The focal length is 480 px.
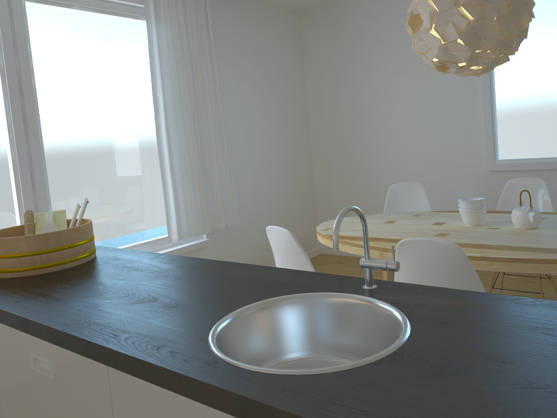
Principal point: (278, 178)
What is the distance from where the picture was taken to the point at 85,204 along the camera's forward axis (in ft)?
6.65

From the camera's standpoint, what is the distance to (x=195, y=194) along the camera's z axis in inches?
155

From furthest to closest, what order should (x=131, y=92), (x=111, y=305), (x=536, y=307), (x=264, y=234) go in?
(x=264, y=234)
(x=131, y=92)
(x=111, y=305)
(x=536, y=307)

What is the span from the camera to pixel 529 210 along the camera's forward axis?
8.56ft

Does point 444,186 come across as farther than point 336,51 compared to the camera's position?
No

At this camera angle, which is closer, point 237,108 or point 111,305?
point 111,305

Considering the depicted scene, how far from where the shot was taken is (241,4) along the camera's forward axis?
15.0 ft

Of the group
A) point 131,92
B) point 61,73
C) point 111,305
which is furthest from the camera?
point 131,92

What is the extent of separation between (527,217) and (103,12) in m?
3.14

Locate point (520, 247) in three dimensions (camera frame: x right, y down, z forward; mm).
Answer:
(1142, 325, 2275)

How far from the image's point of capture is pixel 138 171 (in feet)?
12.3

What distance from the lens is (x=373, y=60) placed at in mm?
4844

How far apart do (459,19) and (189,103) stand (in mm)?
2254

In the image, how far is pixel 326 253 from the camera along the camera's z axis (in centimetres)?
548

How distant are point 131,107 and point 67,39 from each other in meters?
0.66

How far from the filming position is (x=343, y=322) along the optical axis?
3.72ft

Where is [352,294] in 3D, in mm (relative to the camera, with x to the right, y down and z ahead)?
(174, 273, 1136)

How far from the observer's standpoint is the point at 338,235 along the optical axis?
107cm

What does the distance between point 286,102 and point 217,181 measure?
4.62ft

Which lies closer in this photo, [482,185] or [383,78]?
[482,185]

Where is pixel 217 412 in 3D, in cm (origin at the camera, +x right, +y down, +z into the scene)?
(-10, 38, 77)

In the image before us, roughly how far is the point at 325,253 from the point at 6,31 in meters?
3.79

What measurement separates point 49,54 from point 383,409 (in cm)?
328
